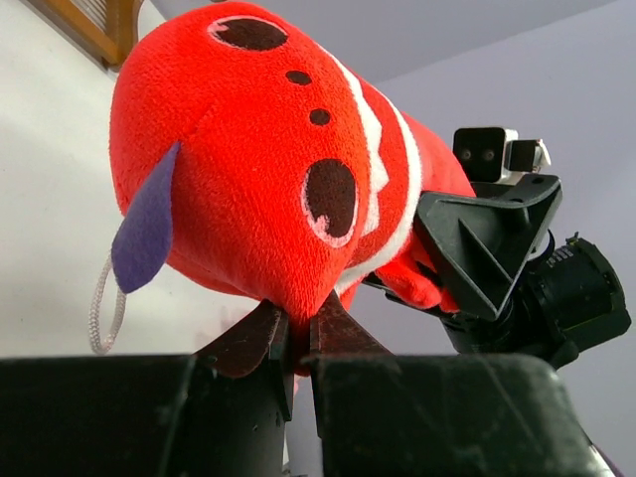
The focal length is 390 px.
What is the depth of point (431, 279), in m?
0.194
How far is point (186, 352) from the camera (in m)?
0.454
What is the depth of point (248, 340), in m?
0.087
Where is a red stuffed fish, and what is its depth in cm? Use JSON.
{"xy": [270, 176], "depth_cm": 10.5}
